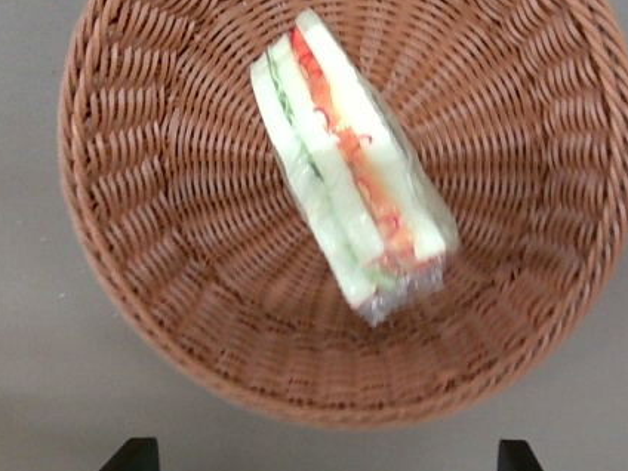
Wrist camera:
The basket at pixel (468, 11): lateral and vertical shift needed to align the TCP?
Move 6.2 centimeters right and 16.0 centimeters up.
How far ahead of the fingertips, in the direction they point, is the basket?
Looks like 16.6 centimeters.
